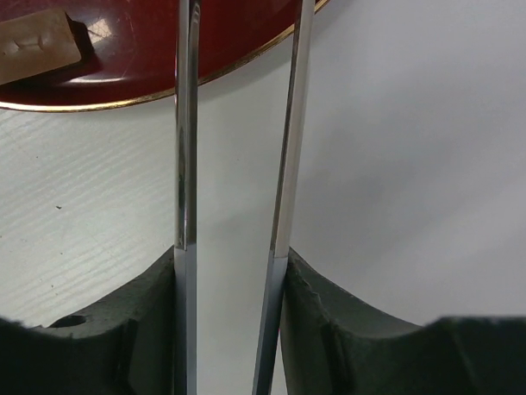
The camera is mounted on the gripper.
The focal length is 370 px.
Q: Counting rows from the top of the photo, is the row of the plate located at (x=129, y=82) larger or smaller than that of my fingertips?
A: Smaller.
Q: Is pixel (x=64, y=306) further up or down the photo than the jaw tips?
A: Down.
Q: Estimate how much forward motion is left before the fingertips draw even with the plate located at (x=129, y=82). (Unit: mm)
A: 63 mm.
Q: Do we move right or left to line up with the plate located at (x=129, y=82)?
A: Left.
